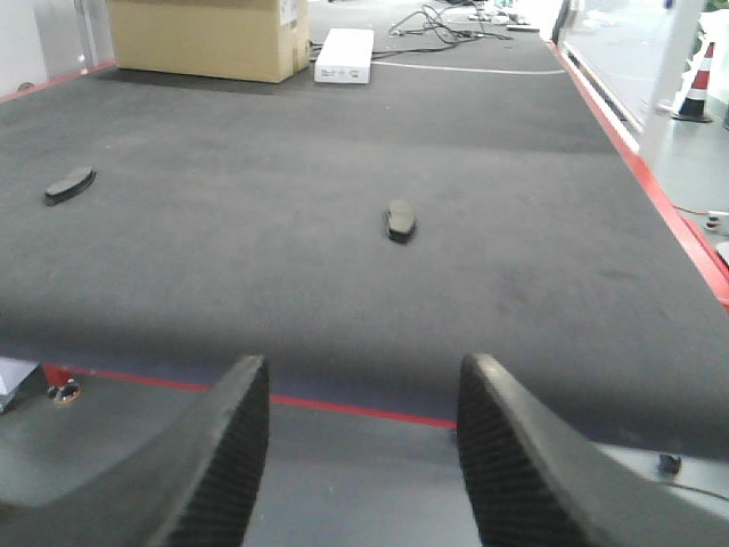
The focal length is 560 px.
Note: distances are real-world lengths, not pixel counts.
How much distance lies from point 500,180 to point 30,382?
1344mm

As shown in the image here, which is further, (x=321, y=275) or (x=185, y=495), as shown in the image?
(x=321, y=275)

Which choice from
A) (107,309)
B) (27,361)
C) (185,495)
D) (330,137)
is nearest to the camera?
(185,495)

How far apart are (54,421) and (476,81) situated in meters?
1.43

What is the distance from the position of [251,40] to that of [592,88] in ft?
2.87

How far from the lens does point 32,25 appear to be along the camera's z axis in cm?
135.1

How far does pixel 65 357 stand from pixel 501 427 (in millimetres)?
584

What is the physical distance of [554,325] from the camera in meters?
0.57

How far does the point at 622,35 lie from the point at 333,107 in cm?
69.7

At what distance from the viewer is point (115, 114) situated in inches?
45.17

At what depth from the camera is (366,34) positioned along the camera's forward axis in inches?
70.94

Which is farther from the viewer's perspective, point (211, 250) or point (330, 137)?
point (330, 137)

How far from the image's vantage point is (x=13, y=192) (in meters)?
0.81

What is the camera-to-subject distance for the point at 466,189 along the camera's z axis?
86.5 cm

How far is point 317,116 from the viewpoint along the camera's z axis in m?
1.18

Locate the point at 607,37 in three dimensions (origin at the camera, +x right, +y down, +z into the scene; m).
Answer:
(0.627, -0.565, 1.469)

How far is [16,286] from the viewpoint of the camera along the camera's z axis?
1.997 ft

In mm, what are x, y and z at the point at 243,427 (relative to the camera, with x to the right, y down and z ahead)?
(-21, 29, 96)

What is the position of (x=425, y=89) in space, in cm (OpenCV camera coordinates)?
(15.3, -41.9, 142.5)

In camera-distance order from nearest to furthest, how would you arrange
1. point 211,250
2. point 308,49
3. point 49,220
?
point 211,250 → point 49,220 → point 308,49

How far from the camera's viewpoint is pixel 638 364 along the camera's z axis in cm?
51.9

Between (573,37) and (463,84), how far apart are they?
0.74 m

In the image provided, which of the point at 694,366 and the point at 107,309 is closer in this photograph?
the point at 694,366
